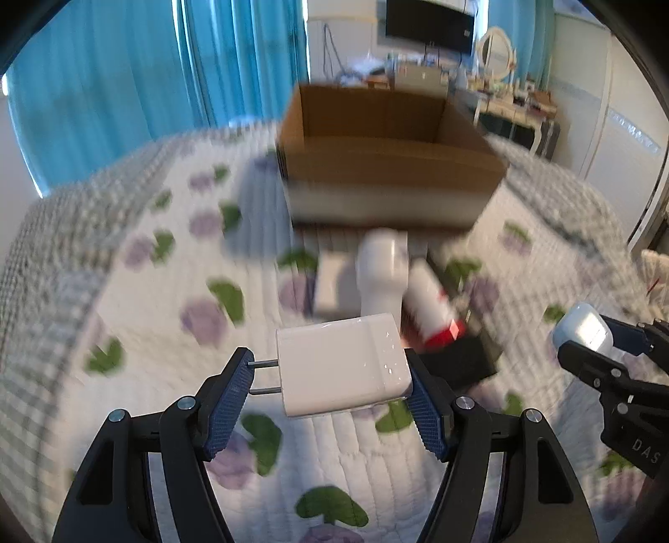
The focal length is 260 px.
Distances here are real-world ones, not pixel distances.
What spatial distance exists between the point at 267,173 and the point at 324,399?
1.034ft

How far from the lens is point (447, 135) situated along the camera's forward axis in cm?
29.0

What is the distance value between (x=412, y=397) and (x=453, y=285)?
7.27 inches

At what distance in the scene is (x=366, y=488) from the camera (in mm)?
133

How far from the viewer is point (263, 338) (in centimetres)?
20.9

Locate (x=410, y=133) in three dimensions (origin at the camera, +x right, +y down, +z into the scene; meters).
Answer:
(0.131, -0.232, 0.328)

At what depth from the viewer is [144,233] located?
23.4 centimetres

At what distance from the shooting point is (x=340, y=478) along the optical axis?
138mm

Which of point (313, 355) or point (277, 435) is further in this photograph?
point (277, 435)

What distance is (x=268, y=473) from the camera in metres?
0.138

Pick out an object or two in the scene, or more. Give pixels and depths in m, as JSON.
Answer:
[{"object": "white charger", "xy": [341, 368], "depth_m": 0.094}]

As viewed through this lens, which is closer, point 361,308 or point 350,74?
point 361,308

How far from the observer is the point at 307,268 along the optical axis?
25.3 cm

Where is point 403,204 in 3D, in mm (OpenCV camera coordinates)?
(75, -78, 229)

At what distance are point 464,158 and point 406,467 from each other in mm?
252

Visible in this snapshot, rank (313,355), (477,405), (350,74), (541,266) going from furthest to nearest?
1. (350,74)
2. (541,266)
3. (313,355)
4. (477,405)

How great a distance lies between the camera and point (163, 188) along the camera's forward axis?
0.955 ft

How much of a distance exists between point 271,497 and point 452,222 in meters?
0.302
